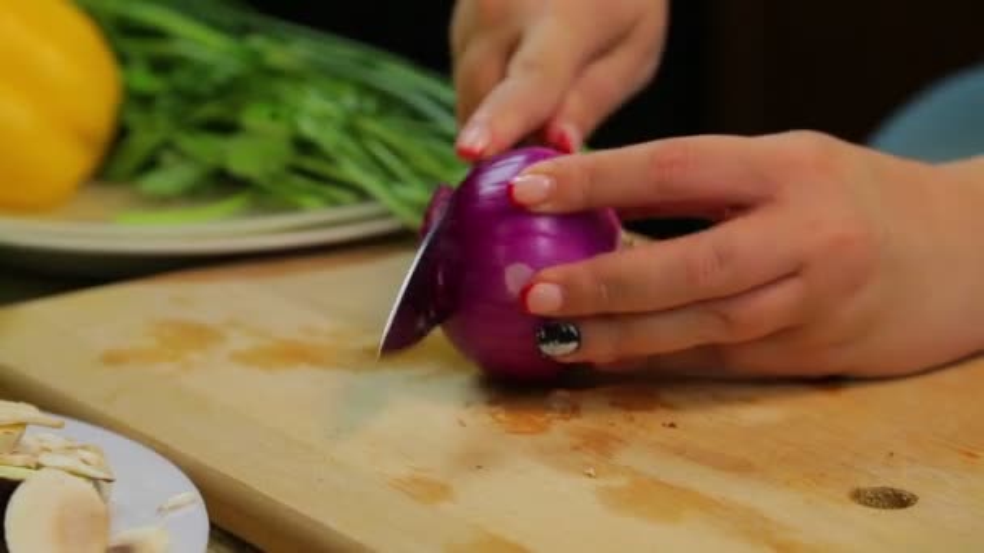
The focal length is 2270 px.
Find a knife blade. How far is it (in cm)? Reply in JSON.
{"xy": [416, 296], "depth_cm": 77.4}
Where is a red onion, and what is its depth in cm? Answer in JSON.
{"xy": [504, 264], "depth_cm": 77.5}
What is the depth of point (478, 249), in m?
0.78
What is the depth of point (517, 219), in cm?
77.5
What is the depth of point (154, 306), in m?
0.90
